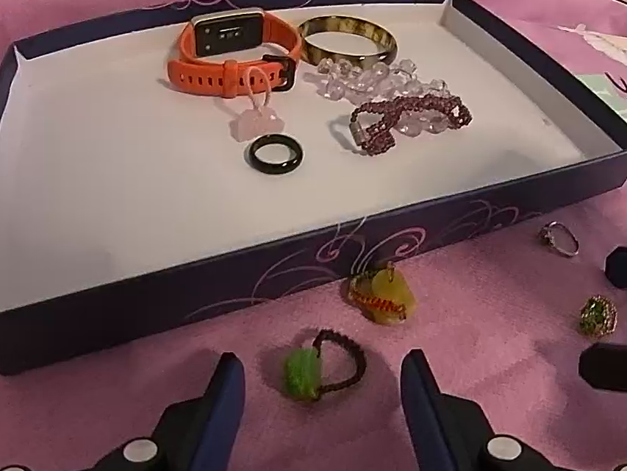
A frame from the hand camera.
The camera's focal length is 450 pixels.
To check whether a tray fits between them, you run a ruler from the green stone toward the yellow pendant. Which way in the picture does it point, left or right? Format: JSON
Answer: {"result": "left"}
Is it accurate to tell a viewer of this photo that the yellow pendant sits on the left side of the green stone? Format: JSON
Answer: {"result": "yes"}
